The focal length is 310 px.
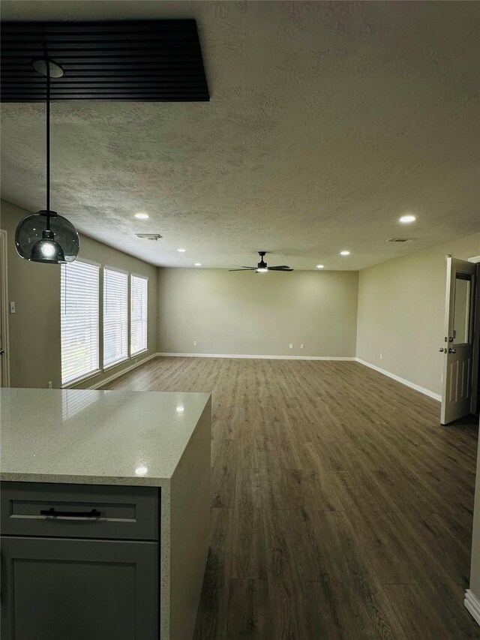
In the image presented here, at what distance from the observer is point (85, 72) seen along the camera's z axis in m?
1.42

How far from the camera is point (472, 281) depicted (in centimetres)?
435

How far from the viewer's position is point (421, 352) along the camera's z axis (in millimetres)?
5555

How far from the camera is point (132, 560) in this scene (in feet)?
3.27

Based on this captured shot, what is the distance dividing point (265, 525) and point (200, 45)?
2.70 metres

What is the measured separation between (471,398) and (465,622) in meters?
3.79

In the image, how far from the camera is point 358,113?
1.72 meters

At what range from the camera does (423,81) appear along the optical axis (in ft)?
4.83

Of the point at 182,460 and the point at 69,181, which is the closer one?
the point at 182,460

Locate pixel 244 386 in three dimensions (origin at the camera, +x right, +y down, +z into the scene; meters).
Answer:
(0.09, 1.26, 5.88)

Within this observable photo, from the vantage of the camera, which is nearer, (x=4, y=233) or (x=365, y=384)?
(x=4, y=233)

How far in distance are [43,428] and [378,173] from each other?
2.80m

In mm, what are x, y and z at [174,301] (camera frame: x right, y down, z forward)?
(-1893, -541, 8867)

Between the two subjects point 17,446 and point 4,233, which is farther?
point 4,233

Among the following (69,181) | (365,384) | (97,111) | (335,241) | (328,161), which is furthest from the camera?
(365,384)

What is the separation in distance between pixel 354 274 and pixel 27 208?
785cm

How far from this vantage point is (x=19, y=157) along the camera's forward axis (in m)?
2.35

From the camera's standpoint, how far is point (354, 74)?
144 centimetres

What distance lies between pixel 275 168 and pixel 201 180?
26.6 inches

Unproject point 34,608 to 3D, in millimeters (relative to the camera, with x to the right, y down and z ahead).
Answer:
(-692, 974, 1037)

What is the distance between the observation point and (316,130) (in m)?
1.90

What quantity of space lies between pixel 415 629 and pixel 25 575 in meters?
1.70

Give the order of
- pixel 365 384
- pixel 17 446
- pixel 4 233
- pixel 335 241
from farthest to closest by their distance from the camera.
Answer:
pixel 365 384, pixel 335 241, pixel 4 233, pixel 17 446
